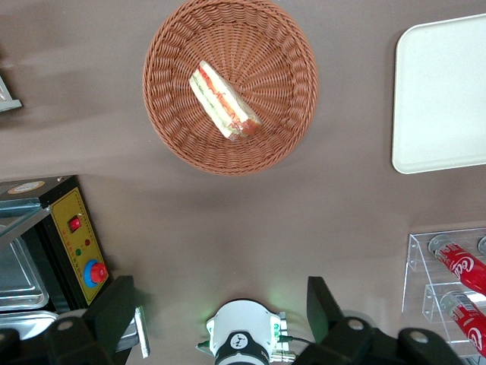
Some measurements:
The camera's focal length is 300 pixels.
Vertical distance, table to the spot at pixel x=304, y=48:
5.8 cm
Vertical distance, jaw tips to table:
43.7 cm
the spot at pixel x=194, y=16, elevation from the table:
4.2 cm
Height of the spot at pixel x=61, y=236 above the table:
11.0 cm
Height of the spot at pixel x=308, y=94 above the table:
5.8 cm
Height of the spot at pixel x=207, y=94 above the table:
7.4 cm
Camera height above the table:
56.8 cm
